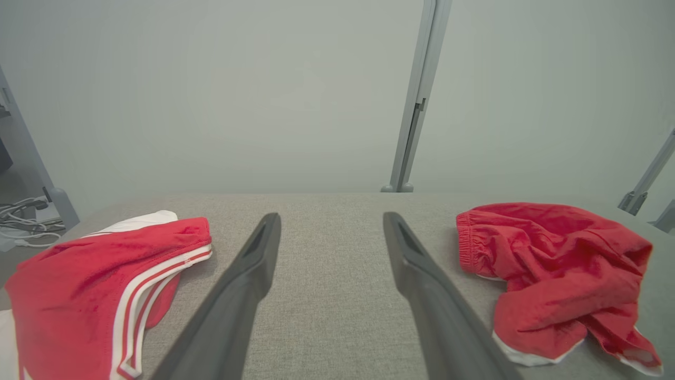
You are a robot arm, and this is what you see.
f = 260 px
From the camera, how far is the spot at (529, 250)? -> About 0.263 m.
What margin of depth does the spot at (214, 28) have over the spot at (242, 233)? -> About 0.202 m.
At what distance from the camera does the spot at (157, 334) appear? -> About 0.226 m.
